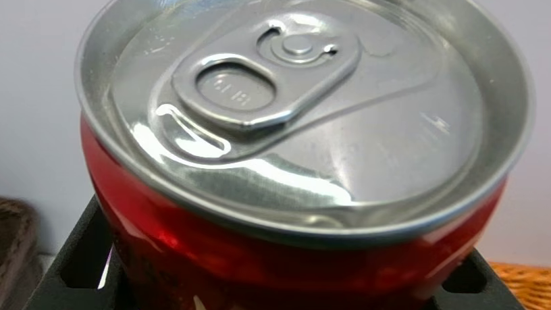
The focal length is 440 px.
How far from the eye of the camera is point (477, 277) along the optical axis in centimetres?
9.0

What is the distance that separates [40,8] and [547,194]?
14.14 inches

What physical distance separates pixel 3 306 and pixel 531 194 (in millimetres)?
416

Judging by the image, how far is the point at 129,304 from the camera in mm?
84

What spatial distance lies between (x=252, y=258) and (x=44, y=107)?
324 millimetres

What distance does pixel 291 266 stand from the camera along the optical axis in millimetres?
63

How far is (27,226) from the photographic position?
0.384 metres

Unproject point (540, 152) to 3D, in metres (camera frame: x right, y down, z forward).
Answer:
(0.164, -0.001, 0.298)

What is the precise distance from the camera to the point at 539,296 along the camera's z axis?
14.31 inches

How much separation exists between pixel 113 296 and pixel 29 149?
33.6 cm

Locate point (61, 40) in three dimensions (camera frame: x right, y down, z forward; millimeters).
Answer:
(-147, -79, 287)

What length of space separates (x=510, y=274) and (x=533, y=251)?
0.024 m

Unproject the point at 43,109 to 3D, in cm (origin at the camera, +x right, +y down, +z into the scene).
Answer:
(-18.4, -3.6, 32.8)

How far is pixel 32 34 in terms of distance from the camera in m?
0.285

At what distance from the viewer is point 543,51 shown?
25.4 cm

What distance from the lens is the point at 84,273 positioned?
0.085m

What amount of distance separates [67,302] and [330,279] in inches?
1.83

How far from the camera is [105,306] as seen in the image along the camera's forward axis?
7.3cm
